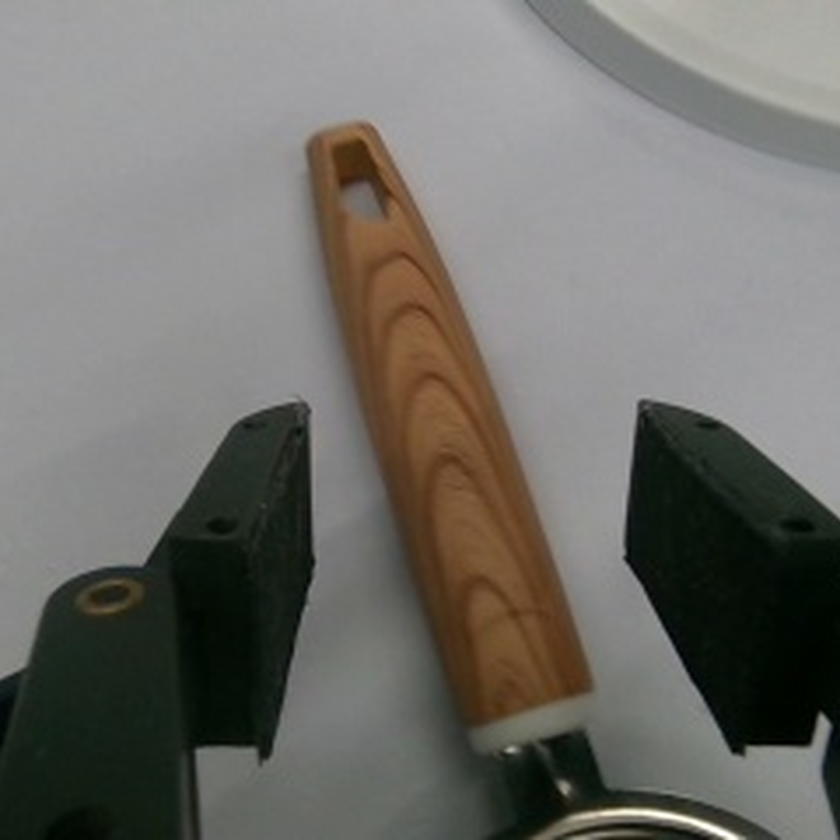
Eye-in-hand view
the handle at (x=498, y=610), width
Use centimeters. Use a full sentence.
A grasp on the handle at (x=498, y=610) requires a jaw opening of about 2.1cm.
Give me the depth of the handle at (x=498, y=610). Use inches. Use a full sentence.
Measured from the camera, the handle at (x=498, y=610) is 4.6in away.
